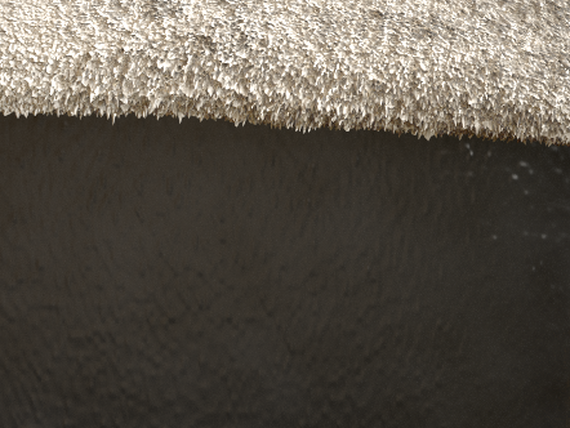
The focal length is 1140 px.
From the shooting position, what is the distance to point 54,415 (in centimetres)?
39

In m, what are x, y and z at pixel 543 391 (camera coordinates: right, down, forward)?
(0.08, 0.06, 0.39)

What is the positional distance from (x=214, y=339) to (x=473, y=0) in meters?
0.14

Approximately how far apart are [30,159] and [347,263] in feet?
0.34

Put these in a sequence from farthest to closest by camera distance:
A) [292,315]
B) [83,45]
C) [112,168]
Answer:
[292,315] > [112,168] > [83,45]

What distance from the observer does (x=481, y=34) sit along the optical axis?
0.30 m

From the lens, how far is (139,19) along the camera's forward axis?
0.30 metres

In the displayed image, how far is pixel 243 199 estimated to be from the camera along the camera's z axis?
354 millimetres

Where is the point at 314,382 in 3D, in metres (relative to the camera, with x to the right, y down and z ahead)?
(0.01, 0.05, 0.38)

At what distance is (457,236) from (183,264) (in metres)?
0.09

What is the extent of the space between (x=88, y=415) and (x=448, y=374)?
4.6 inches

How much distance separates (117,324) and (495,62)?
15cm

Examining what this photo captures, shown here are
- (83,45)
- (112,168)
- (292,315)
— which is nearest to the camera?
(83,45)

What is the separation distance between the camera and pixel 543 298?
37 cm

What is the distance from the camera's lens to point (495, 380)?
0.39m

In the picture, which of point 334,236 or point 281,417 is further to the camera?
point 281,417

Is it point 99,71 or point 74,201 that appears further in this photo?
point 74,201

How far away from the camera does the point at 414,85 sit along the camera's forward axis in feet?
1.01

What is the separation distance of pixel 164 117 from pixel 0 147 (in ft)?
0.17

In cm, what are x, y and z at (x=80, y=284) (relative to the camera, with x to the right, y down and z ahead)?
(-6, 2, 36)

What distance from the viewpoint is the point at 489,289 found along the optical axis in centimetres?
37

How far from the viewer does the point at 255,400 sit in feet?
1.26

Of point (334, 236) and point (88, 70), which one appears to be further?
point (334, 236)
